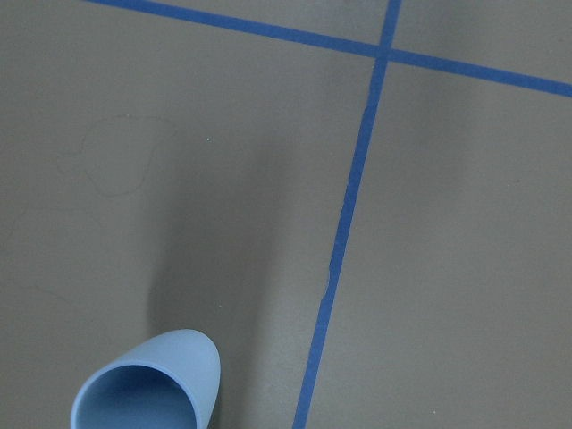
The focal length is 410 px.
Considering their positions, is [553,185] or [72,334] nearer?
[553,185]

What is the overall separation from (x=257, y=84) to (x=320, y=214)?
0.120 meters

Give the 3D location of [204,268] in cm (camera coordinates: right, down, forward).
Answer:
(-6.9, 4.7, 34.6)

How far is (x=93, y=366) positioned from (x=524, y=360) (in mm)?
359

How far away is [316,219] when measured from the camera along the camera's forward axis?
0.340 meters

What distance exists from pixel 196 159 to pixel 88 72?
118 mm

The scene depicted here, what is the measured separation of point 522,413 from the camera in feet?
1.098

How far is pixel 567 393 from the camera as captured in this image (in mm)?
332

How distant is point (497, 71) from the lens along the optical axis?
0.330 metres

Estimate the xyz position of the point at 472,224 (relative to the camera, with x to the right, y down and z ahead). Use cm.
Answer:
(15.1, 0.9, 33.4)

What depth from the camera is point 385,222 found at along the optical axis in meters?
0.338

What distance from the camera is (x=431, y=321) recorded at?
0.337 m

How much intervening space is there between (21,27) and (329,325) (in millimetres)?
364

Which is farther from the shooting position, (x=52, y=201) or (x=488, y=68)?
(x=52, y=201)

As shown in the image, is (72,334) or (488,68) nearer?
(488,68)

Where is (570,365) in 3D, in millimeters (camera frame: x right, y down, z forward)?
(230, 123, 332)

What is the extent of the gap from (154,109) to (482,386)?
35.5cm

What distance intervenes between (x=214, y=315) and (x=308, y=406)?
110mm

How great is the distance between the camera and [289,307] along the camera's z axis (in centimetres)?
34.3

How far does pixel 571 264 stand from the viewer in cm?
33.1

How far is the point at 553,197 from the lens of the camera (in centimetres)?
33.0
